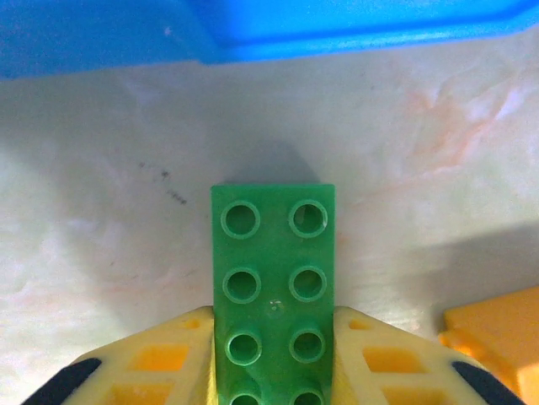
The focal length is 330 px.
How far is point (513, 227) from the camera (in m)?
0.105
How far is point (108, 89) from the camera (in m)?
0.097
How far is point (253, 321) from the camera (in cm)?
8.3
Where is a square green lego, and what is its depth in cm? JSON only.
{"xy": [272, 229], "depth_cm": 8.1}
